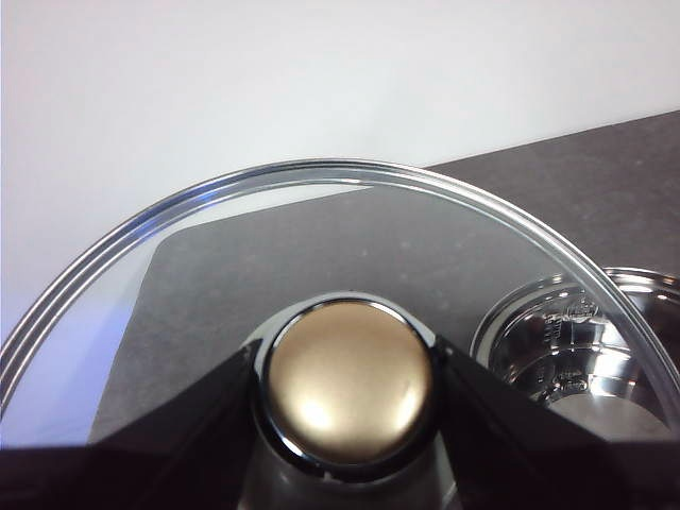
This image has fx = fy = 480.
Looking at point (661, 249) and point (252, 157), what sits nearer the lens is point (661, 249).
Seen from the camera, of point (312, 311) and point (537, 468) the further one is point (312, 311).
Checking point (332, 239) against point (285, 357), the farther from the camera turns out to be point (332, 239).
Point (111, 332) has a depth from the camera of 76.7 cm.
